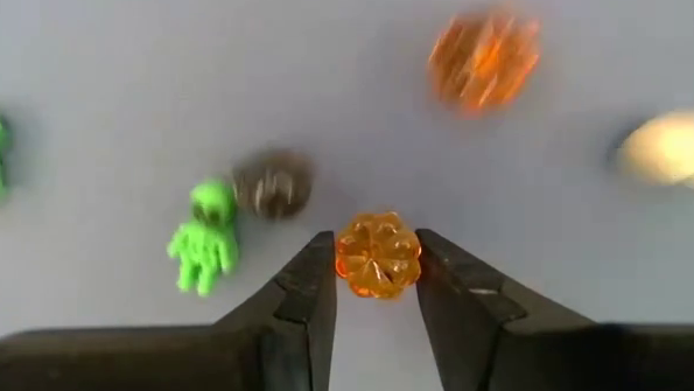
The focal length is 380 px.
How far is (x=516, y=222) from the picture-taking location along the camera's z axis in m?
0.115

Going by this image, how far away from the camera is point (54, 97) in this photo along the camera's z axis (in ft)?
0.350

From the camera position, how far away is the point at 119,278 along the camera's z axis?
4.94 inches

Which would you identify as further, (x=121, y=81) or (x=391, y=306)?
(x=391, y=306)

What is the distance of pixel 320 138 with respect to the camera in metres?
0.108

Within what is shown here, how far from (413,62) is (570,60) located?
0.134ft

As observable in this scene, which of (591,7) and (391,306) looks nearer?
(591,7)

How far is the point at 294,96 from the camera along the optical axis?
10.5 centimetres

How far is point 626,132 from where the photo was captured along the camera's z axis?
10.5cm

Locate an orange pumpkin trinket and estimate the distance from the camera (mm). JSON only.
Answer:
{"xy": [379, 255], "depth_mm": 97}

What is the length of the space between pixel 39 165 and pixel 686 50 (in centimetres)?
18.5

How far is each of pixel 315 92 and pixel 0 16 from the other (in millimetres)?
89

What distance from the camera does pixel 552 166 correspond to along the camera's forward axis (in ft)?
0.358

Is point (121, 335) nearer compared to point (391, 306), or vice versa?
point (121, 335)

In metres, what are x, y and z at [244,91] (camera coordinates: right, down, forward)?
(-0.029, -0.029, 0.105)

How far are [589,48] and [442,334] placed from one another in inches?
3.21

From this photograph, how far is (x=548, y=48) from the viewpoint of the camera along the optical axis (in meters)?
0.099

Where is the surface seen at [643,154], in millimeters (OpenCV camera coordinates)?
(75, -10, 97)
